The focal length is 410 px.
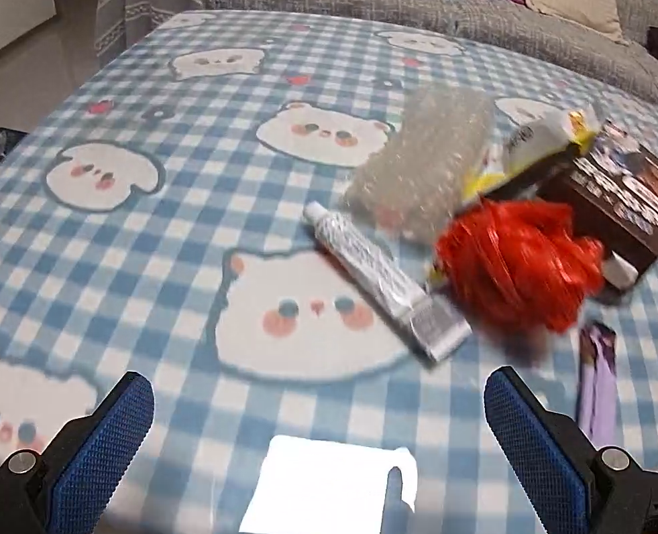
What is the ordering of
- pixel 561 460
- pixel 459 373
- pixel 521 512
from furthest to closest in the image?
pixel 459 373, pixel 521 512, pixel 561 460

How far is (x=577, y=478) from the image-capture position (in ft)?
0.20

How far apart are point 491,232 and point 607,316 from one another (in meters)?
0.11

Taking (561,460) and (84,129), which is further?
(84,129)

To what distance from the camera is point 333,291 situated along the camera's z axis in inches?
8.25

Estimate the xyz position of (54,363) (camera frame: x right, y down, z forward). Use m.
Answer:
(-0.134, 0.048, 0.166)

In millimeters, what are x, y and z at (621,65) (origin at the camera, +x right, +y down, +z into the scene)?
(799, -544, 812)

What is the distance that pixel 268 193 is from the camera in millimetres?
253

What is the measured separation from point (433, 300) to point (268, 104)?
0.22m

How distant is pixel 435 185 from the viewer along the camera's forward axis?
0.704 feet

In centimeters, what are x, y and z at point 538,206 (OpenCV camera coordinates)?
(10.7, -3.1, 19.0)

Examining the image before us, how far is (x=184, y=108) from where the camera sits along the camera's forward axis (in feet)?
1.04

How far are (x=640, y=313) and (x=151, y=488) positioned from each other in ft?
0.97

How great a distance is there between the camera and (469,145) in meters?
0.23

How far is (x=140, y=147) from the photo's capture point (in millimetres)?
278

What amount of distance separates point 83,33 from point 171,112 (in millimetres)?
2553

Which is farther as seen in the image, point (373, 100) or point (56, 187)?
point (373, 100)

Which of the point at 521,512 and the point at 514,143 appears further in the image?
the point at 514,143

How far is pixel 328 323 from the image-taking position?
19.7cm

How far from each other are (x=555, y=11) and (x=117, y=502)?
1.50 meters

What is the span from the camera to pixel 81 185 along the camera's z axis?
248 mm

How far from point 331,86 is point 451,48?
22.6 cm

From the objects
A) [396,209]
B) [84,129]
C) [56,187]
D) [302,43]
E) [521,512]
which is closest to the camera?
[521,512]
